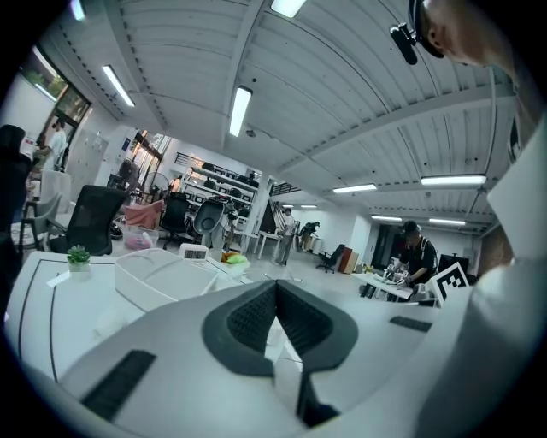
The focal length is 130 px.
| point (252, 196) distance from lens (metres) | 3.72 |
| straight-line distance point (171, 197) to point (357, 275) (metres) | 3.65 |
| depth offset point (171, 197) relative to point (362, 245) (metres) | -2.61 |
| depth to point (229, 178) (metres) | 3.10 |
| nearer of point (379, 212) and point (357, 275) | point (357, 275) |
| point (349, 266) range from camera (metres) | 4.45 |
